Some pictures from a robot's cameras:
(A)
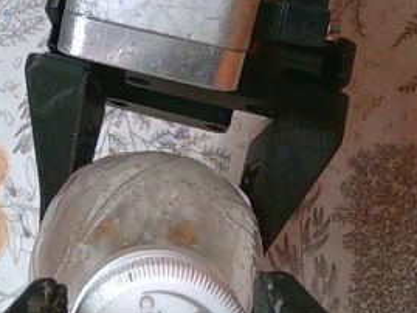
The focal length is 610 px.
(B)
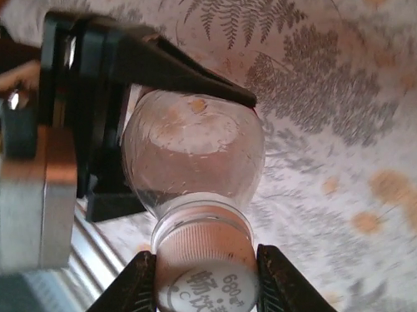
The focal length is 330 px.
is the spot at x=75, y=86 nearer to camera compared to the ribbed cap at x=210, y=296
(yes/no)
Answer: No
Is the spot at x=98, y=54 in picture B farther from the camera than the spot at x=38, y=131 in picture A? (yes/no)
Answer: No
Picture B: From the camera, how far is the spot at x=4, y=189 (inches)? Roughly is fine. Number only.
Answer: 4
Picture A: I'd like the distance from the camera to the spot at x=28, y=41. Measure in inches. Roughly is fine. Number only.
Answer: 15
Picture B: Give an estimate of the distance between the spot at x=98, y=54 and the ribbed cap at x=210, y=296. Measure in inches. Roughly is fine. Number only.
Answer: 4
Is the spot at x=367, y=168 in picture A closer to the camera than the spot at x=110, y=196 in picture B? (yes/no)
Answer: No
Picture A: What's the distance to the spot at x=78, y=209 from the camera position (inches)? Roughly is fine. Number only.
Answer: 6
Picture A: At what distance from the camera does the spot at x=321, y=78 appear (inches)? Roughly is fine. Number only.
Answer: 8
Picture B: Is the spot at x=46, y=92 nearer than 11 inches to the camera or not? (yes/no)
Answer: Yes
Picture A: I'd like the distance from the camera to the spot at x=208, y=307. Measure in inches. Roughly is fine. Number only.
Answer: 4
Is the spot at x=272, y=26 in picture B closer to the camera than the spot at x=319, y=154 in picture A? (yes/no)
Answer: No
